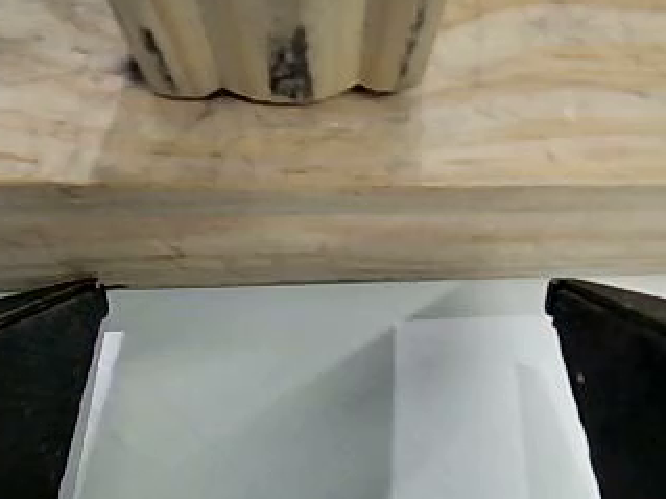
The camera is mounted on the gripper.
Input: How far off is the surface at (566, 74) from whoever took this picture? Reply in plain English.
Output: The depth is 10.0 cm.
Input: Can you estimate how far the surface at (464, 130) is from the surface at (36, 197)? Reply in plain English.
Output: About 5.8 cm apart.
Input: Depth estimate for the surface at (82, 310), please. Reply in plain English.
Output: 8.7 cm.
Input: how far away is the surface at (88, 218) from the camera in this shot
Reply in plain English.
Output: Roughly 8.5 cm from the viewpoint.
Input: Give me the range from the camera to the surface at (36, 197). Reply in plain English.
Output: It's 7.9 cm away.
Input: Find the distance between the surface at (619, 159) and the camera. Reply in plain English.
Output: Roughly 9.4 cm from the viewpoint.
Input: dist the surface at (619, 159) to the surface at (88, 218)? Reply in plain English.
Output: Somewhere around 7.6 cm.
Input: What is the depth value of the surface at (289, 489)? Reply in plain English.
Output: I'd estimate 9.6 cm.
